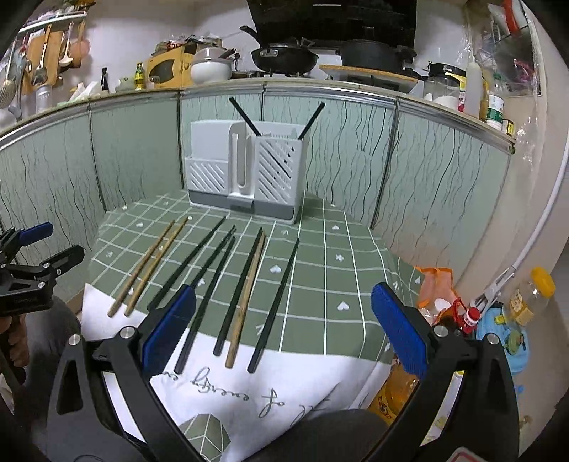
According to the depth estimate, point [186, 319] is 9.3cm from the camera.
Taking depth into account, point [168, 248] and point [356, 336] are 30.7cm apart.
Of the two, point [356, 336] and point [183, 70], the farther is point [183, 70].
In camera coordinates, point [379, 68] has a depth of 62.3cm.
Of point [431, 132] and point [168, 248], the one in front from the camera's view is point [168, 248].
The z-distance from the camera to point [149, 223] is 38.5cm.
